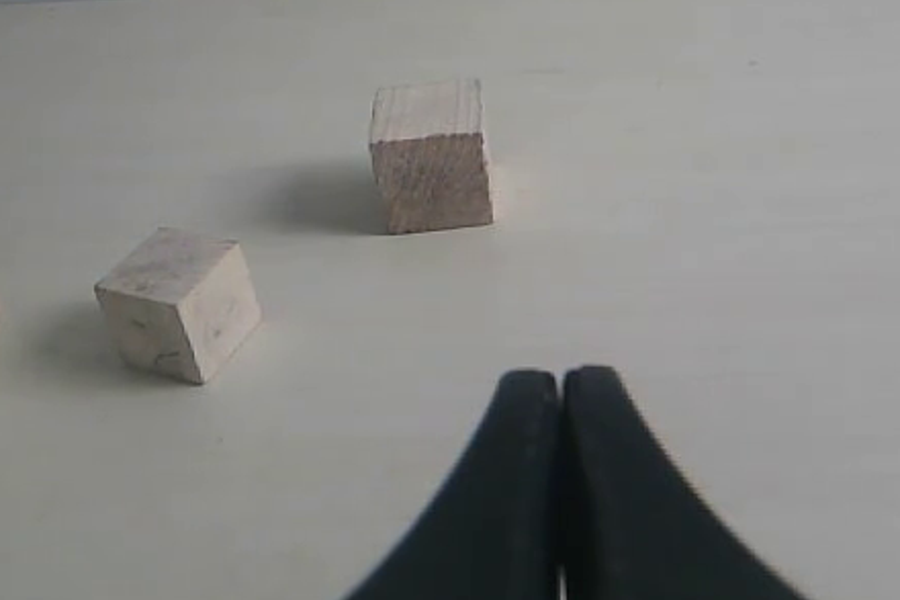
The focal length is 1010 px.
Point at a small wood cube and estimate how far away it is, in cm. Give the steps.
Location: (178, 304)
Edges: (125, 357), (240, 250)
Span in pixels = √((240 - 125)² + (357 - 250)²) = 157 px
Actual span ≈ 6.0 cm
Distance = focal length × actual span / span in pixels = 1010 × 6.0 / 157 = 38.6 cm
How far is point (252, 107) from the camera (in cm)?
56.8
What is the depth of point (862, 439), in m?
0.340
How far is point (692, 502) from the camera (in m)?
0.086
